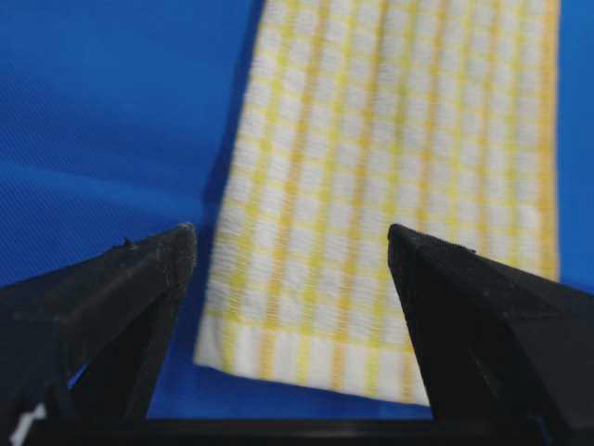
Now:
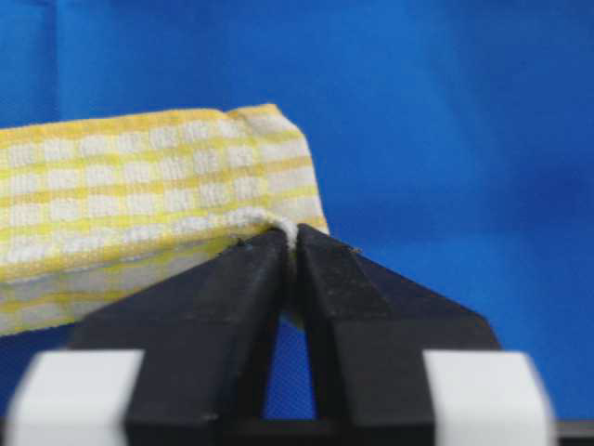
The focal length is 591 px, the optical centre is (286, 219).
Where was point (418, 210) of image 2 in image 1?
out of view
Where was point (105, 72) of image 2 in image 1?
out of view
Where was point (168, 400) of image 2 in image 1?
on the gripper
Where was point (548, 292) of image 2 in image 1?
out of view
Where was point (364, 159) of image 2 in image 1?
out of view
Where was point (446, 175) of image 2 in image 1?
out of view
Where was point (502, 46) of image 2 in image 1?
out of view
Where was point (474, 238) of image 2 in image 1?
out of view
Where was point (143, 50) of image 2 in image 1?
out of view
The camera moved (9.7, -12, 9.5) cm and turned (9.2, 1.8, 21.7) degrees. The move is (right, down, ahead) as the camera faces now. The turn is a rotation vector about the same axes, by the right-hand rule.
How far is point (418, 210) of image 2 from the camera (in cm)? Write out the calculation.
Same point in image 1: out of view, so can't triangulate
Depth: about 23.3 cm
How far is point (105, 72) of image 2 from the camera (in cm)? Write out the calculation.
Same point in image 1: out of view, so can't triangulate
Depth: about 25.0 cm
